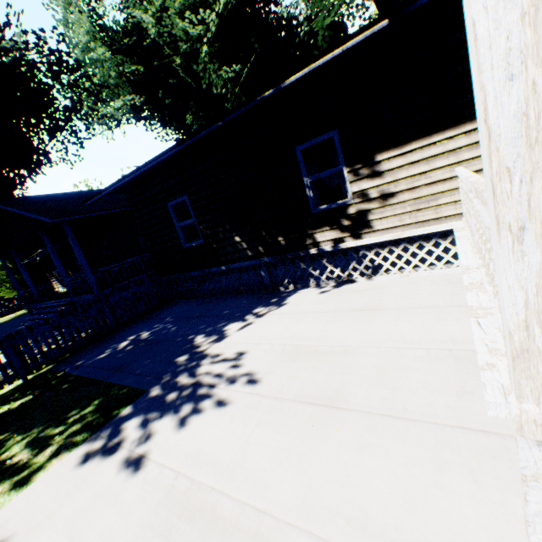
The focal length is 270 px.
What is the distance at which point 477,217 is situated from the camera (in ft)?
8.53

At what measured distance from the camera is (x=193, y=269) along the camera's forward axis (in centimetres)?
971

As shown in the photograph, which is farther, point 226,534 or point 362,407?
point 362,407

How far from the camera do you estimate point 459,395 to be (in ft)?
9.16

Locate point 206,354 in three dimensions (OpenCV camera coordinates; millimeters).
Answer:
(-1307, 1683, 5469)

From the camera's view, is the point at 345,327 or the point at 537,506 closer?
the point at 537,506

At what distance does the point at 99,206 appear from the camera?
1282 cm

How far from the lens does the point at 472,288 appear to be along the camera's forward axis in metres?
2.64

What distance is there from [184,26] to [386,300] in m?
34.6

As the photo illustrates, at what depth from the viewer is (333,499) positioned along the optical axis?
2217mm

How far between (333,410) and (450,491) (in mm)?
1249

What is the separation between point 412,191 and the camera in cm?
554

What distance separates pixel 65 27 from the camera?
1099 inches

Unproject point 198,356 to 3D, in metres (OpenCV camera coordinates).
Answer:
(-1.46, 1.73, 5.46)

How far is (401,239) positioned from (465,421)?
4.20 metres

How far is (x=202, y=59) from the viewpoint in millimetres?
27312

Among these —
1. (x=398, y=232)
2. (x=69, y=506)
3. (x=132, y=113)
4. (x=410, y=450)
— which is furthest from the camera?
(x=132, y=113)

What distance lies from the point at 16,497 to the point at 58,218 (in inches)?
405

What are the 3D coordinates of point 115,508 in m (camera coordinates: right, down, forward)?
(-1.57, 2.39, 2.73)

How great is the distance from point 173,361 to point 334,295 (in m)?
3.85

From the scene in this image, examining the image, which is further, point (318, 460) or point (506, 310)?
point (318, 460)

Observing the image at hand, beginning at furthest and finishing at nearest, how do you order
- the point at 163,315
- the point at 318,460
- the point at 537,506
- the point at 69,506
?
the point at 163,315 → the point at 69,506 → the point at 318,460 → the point at 537,506

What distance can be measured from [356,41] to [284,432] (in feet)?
18.3
